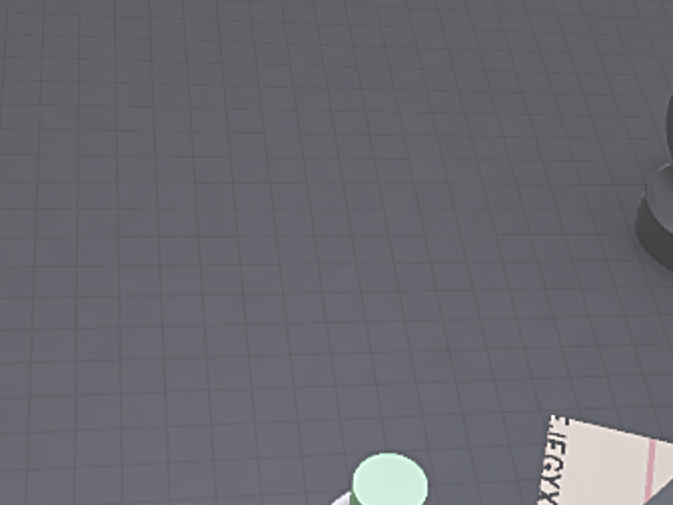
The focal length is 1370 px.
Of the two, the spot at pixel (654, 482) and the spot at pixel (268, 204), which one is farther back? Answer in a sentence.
Out of the spot at pixel (654, 482) and the spot at pixel (268, 204), the one further from the camera is the spot at pixel (268, 204).
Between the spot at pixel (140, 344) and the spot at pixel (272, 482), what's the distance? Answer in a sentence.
The segment joining the spot at pixel (140, 344) and the spot at pixel (272, 482) has a length of 4.3 inches.
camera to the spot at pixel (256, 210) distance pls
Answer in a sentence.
The camera depth at the spot at pixel (256, 210) is 32.4 inches.
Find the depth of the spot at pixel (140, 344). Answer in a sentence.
The spot at pixel (140, 344) appears at a camera distance of 29.3 inches.
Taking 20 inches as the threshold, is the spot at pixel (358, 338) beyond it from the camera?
Yes
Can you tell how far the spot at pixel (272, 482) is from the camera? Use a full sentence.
The camera's distance to the spot at pixel (272, 482) comes out to 27.3 inches.
